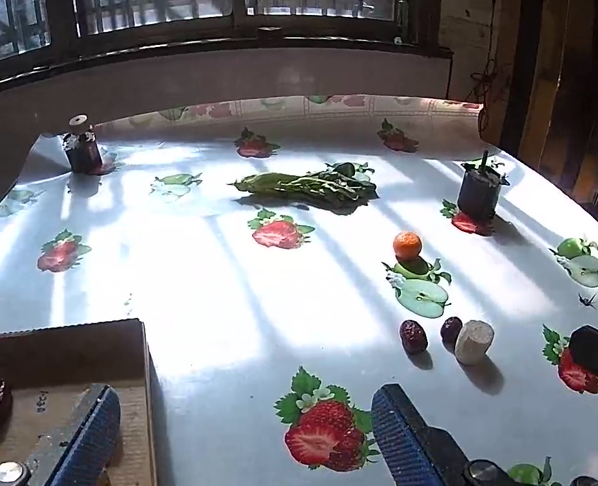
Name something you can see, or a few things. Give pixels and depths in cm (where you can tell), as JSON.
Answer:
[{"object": "dark fruit", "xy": [451, 329], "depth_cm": 33.6}, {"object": "cardboard tray", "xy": [144, 396]}]

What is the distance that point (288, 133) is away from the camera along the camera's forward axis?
27.30 inches

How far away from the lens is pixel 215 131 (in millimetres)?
681

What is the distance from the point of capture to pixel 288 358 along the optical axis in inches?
12.49

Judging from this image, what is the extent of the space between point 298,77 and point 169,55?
1.386ft

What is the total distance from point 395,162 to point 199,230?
35.7cm

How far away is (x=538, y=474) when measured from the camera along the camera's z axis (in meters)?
0.230

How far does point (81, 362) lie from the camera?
0.291m

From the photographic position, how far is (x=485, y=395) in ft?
0.958

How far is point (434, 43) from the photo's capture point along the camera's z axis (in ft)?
4.234

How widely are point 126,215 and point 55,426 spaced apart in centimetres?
30.8

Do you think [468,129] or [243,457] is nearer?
[243,457]

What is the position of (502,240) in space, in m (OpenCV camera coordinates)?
(0.269, -0.008, 0.480)

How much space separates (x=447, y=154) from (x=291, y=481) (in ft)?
2.071

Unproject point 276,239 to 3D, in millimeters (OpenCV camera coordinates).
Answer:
(-25, -4, 454)

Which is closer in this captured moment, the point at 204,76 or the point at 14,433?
the point at 14,433

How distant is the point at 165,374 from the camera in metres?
0.296

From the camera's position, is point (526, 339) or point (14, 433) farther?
point (526, 339)
